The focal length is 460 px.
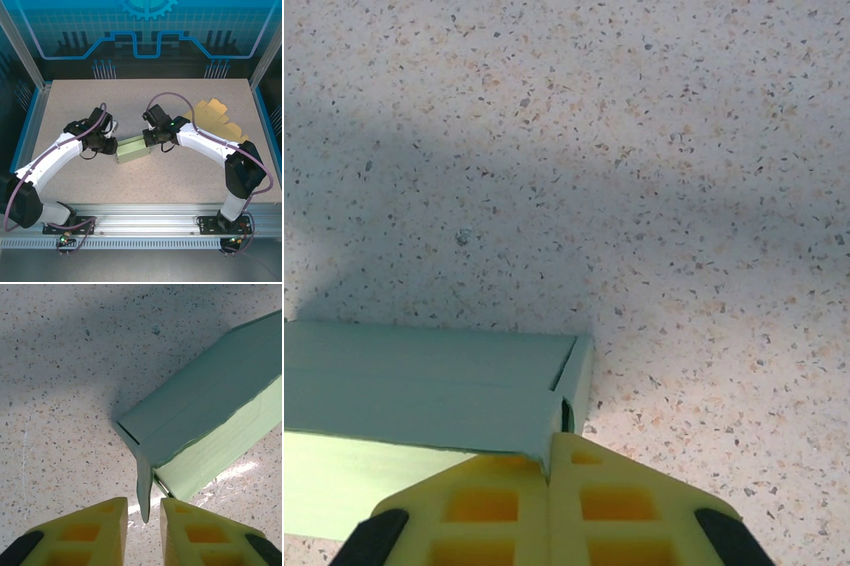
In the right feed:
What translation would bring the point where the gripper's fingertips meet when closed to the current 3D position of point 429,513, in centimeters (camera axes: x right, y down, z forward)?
(-1.5, -0.4, -3.1)

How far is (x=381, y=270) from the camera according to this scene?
0.225m

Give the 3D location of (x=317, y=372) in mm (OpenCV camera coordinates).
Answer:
(-70, 25, 126)

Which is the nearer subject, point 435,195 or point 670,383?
point 670,383

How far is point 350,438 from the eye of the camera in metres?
0.091

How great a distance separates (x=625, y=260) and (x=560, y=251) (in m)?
0.030

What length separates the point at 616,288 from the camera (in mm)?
210

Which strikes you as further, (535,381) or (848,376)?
(848,376)

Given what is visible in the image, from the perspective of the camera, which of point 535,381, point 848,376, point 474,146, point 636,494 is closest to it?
point 636,494

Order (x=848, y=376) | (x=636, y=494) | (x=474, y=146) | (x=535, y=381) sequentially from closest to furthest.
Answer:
(x=636, y=494) < (x=535, y=381) < (x=848, y=376) < (x=474, y=146)

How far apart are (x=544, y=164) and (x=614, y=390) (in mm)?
110

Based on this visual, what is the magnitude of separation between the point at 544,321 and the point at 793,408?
0.113 m

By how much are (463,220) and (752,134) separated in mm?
138

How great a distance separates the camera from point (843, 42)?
0.208m

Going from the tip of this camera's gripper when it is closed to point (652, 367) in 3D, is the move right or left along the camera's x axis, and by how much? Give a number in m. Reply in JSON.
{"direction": "right", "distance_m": 0.041}

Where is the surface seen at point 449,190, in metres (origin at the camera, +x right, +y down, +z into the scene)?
(-0.058, -0.045, 0.224)

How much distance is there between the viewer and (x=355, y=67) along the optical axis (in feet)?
0.774

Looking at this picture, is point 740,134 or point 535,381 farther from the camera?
point 740,134

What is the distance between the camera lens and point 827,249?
0.202 m

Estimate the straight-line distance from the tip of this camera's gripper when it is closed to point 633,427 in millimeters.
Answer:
120

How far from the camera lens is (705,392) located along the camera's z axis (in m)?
0.202

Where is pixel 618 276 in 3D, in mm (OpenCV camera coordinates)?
(23, -3, 211)

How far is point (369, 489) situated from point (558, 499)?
6.0 centimetres

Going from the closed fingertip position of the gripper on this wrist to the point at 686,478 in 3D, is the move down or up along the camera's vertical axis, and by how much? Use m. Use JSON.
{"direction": "down", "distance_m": 0.049}

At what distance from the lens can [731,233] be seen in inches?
8.14

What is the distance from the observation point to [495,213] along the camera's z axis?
0.220 metres

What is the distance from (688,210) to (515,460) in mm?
159
